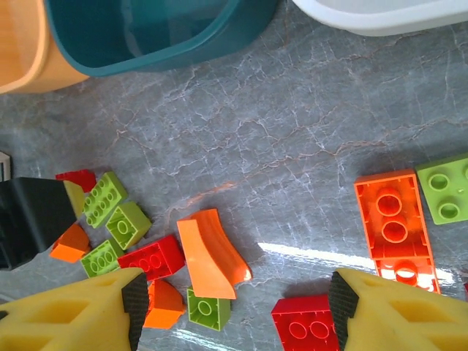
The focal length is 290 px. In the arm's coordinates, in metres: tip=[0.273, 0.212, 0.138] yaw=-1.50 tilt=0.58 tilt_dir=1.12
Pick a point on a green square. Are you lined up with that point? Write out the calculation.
Green square: at (442, 178)
Spot straight below the gripper: (324, 197)
Gap right in the image ≈ 0.065 m
Gap up in the image ≈ 0.021 m
Image right, in the arm's axes = (cos(yaw), sin(yaw)) = (cos(-1.50), sin(-1.50)) = (0.071, -0.997)
Image up, in the arm's axes = (-sin(yaw), cos(yaw)) = (0.997, 0.071)
Move = gap right × image right + gap up × image up = 0.065 × (0.071, -0.997) + 0.021 × (0.997, 0.071) = (0.026, -0.063) m
New position = tip + move = (0.273, 0.212) + (0.026, -0.063) = (0.299, 0.149) m
Length of the move = √(0.026² + (-0.063)²) = 0.068 m
Lined up (within 0.02 m)? 0.068 ≥ 0.02, so no
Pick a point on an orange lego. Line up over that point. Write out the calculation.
Orange lego: at (216, 266)
Spot straight below the gripper: (324, 197)
Gap right in the image ≈ -0.068 m
Gap up in the image ≈ -0.055 m
Image right, in the arm's axes = (cos(yaw), sin(yaw)) = (cos(-1.50), sin(-1.50)) = (0.071, -0.997)
Image up, in the arm's axes = (-sin(yaw), cos(yaw)) = (0.997, 0.071)
Move = gap right × image right + gap up × image up = -0.068 × (0.071, -0.997) + (-0.055) × (0.997, 0.071) = (-0.060, 0.064) m
New position = tip + move = (0.273, 0.212) + (-0.060, 0.064) = (0.213, 0.276) m
Length of the move = √((-0.060)² + 0.064²) = 0.088 m
Lined up before moving (within 0.02 m)? 0.088 ≥ 0.02, so no
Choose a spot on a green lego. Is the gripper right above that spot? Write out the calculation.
Green lego: at (208, 312)
Spot straight below the gripper: (324, 197)
Gap right in the image ≈ -0.084 m
Gap up in the image ≈ -0.106 m
Image right, in the arm's axes = (cos(yaw), sin(yaw)) = (cos(-1.50), sin(-1.50)) = (0.071, -0.997)
Image up, in the arm's axes = (-sin(yaw), cos(yaw)) = (0.997, 0.071)
Move = gap right × image right + gap up × image up = -0.084 × (0.071, -0.997) + (-0.106) × (0.997, 0.071) = (-0.112, 0.076) m
New position = tip + move = (0.273, 0.212) + (-0.112, 0.076) = (0.161, 0.288) m
Length of the move = √((-0.112)² + 0.076²) = 0.135 m
Lined up (within 0.02 m)? 0.135 ≥ 0.02, so no
